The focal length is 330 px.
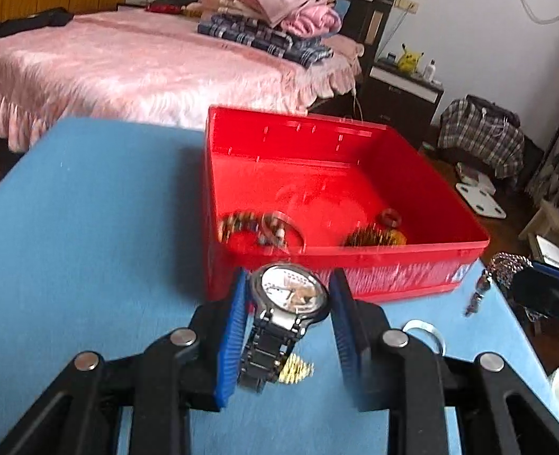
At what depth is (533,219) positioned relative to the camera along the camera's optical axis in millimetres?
1371

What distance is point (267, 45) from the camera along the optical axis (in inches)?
48.69

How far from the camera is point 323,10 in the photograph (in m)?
1.164

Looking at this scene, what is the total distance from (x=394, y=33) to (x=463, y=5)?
587mm

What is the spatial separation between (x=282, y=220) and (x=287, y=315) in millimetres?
221

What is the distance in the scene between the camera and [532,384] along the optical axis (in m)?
0.213

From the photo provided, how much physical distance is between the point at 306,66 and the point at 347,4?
1.168m

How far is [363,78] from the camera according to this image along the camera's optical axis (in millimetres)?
1879

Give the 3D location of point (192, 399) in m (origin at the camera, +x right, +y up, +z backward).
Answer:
(-0.021, -0.041, -0.067)

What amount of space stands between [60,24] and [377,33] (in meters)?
2.058

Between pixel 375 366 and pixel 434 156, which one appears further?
pixel 434 156

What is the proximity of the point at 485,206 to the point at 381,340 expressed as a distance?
76.98 inches

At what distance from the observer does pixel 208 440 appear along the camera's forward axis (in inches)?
6.20

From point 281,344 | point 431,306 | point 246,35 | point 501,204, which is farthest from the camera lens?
point 501,204

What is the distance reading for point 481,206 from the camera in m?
1.619

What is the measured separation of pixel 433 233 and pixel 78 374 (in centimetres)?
34.9

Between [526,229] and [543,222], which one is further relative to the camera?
[526,229]

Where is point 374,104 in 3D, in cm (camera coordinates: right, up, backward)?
(60.9, 77.9, -192.0)

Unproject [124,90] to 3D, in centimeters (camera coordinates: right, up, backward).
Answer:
(-34.4, 29.1, -60.9)

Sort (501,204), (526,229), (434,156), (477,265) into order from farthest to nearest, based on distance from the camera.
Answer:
(434,156) → (501,204) → (526,229) → (477,265)

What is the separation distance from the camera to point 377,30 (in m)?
1.944

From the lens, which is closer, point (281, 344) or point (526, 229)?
point (281, 344)

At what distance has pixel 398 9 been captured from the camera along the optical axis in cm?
183.9
